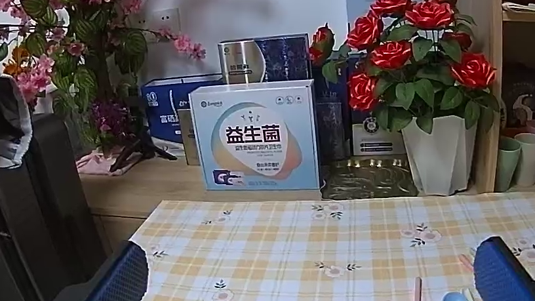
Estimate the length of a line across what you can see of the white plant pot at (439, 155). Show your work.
True size ≈ 13.1 cm
Edge pixels: (409, 161), (473, 151)
Size in the image = √((473 − 409)² + (161 − 151)²) = 65 px
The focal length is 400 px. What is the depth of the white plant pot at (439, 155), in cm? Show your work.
Depth = focal length × true size / size in the image = 400 × 13.1 / 65 = 80.6 cm
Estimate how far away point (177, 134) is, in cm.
111.7
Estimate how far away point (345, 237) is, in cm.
65.4
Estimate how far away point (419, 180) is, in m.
0.821
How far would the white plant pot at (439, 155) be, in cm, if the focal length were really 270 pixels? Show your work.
Depth = focal length × true size / size in the image = 270 × 13.1 / 65 = 54.4 cm
